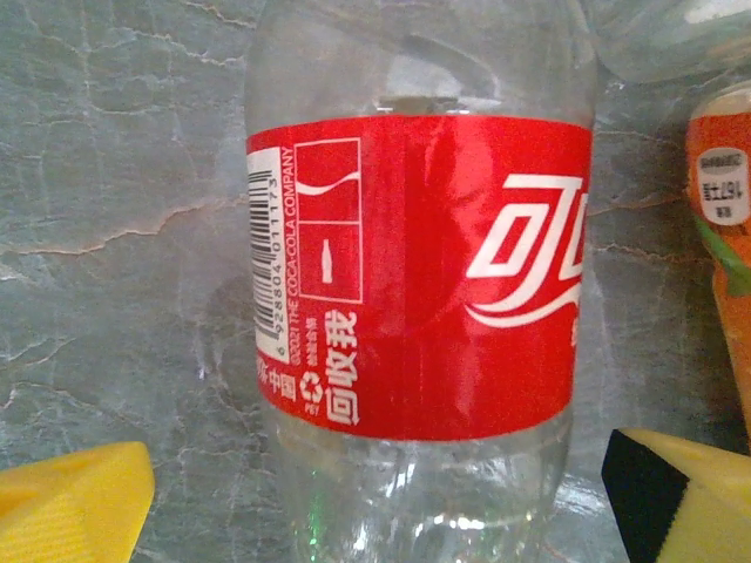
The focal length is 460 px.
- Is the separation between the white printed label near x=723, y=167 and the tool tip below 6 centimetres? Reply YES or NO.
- NO
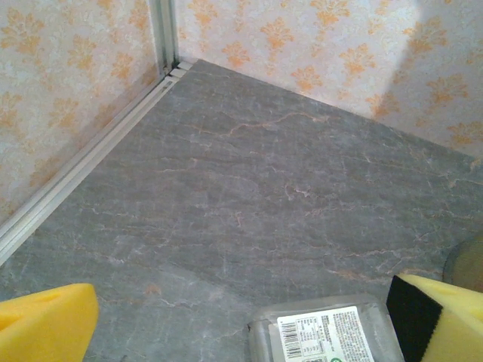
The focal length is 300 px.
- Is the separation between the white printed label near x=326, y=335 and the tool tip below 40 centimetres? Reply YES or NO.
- YES
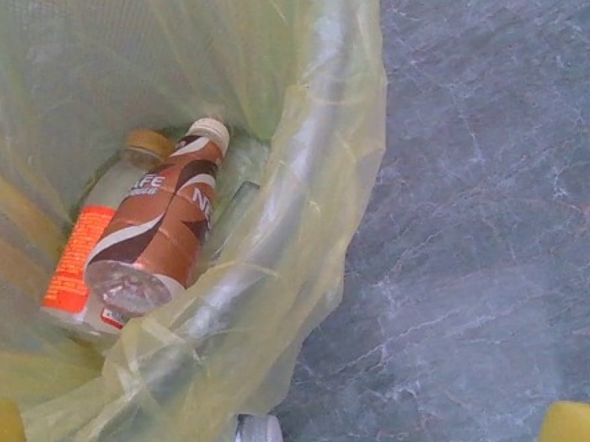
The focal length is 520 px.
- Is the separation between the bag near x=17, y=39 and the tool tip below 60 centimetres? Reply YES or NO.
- YES
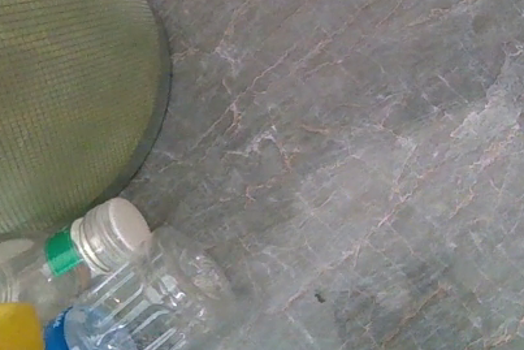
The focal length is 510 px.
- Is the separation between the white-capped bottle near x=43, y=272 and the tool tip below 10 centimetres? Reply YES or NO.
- NO
